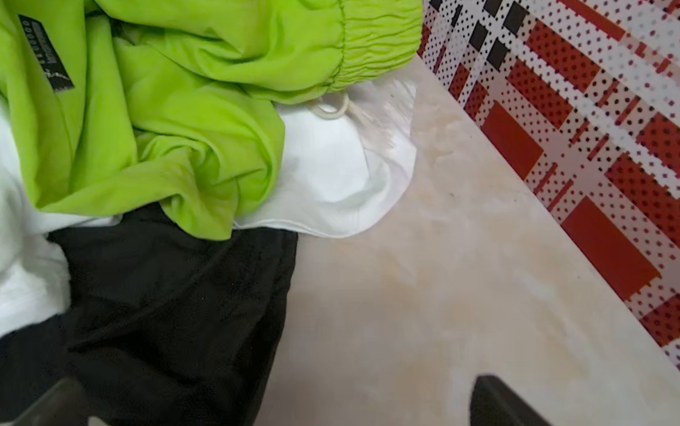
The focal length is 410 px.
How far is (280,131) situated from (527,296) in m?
0.173

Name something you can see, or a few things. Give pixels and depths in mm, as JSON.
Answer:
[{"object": "black garment", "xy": [184, 320], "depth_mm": 175}]

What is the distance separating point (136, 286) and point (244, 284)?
5.1 cm

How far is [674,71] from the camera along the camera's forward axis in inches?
10.96

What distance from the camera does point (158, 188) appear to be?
14.1 cm

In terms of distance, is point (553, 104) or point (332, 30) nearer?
point (332, 30)

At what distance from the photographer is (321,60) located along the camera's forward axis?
0.198 m

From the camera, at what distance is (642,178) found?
0.308 meters

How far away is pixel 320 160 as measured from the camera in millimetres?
244

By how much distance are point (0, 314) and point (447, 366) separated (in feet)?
0.668

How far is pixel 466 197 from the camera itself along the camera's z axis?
0.306 metres

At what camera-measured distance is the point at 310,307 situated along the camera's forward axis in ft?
0.758

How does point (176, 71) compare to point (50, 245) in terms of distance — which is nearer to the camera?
point (50, 245)

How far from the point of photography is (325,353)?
21.9 cm

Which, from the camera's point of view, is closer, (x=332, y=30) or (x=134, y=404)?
(x=134, y=404)

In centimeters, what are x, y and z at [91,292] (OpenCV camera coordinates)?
(-11.1, 3.3, 17.5)

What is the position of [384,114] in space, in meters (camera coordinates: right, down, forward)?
(0.033, -0.073, 0.326)

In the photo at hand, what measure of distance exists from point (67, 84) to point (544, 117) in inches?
13.85
